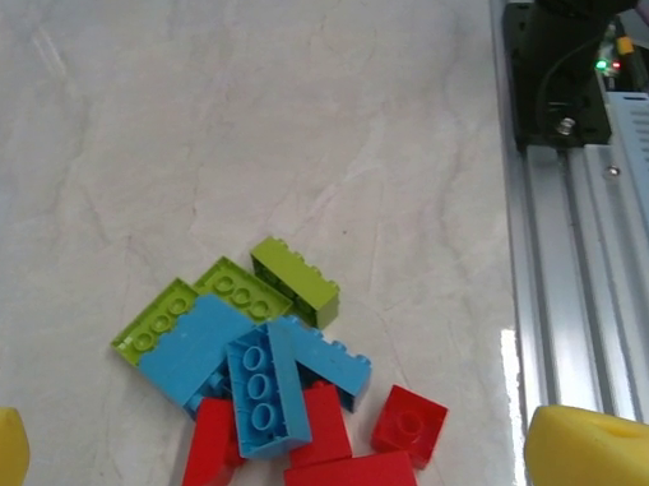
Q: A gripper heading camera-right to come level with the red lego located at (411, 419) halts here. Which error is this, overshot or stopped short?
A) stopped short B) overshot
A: A
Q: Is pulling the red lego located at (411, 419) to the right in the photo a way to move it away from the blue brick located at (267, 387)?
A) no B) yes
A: B
